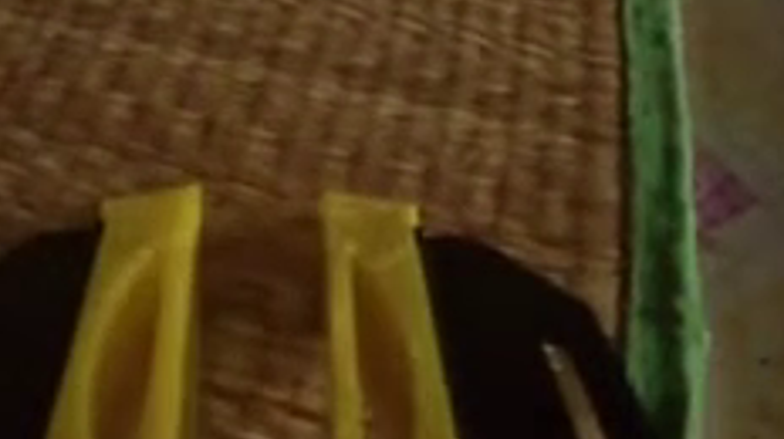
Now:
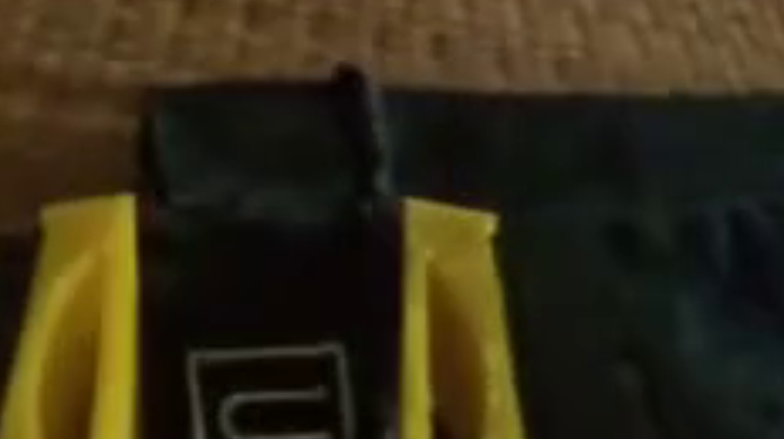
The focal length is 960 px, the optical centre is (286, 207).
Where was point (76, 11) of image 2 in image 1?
out of view
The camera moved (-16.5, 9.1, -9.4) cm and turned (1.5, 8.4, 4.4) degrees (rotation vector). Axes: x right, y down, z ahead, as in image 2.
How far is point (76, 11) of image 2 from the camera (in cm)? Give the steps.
In image 1: out of view, so can't triangulate
Estimated depth ≈ 29.9 cm
